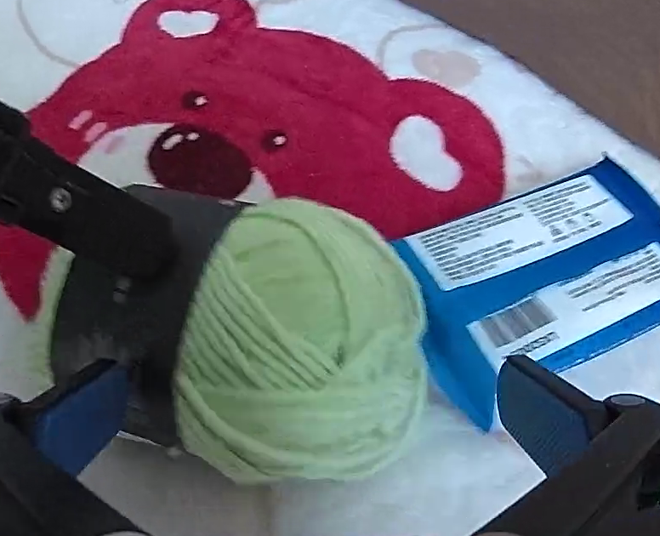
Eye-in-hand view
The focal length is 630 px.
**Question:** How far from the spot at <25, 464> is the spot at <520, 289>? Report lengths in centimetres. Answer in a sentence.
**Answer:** Measured point to point, the spot at <520, 289> and the spot at <25, 464> are 17.4 centimetres apart.

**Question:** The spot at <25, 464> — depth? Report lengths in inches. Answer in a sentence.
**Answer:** The z-distance from the camera to the spot at <25, 464> is 2.8 inches.

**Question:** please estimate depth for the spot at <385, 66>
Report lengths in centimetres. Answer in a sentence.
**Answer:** Looking through the camera, the spot at <385, 66> is about 31.0 centimetres away.

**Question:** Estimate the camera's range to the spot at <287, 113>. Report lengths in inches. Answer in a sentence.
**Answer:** The range from the camera to the spot at <287, 113> is 11.4 inches.

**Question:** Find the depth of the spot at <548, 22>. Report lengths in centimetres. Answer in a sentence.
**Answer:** The estimated depth of the spot at <548, 22> from the camera is 28.9 centimetres.

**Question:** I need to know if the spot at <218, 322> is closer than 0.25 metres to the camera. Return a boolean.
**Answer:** true

